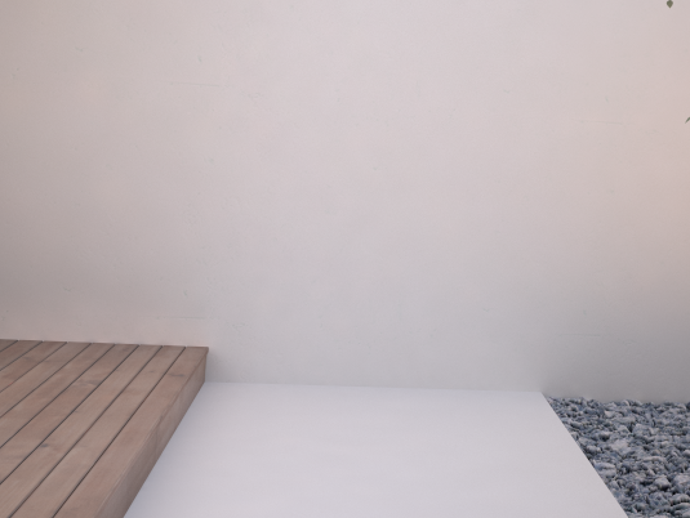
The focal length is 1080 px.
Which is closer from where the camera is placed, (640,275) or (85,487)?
(85,487)

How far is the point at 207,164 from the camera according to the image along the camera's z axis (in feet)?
14.2

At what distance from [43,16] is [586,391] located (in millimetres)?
2492

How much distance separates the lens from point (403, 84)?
4282 mm

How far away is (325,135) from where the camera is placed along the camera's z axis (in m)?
4.31

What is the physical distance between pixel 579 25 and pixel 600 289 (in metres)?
1.07

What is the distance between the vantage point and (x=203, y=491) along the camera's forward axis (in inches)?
123

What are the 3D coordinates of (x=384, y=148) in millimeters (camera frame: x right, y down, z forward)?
(155, -428, 4312)

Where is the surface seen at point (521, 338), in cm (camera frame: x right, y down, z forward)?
(72, 32, 439)

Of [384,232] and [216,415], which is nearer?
[216,415]

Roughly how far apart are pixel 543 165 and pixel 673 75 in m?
0.65

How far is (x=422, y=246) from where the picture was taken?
4352 millimetres

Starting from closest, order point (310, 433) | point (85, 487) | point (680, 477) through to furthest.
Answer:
point (85, 487)
point (680, 477)
point (310, 433)

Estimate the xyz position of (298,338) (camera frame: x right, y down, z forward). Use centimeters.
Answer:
(-16, 31, 440)

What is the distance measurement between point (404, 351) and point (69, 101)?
5.04 feet

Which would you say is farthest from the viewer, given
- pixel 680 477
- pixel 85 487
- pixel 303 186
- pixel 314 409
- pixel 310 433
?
pixel 303 186

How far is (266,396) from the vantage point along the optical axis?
4223 millimetres

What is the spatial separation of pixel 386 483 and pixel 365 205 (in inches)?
55.9

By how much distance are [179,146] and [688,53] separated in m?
2.00

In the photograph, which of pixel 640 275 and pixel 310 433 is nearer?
pixel 310 433

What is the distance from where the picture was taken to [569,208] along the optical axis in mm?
4330

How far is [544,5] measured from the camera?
424cm

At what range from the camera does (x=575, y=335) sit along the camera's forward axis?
173 inches
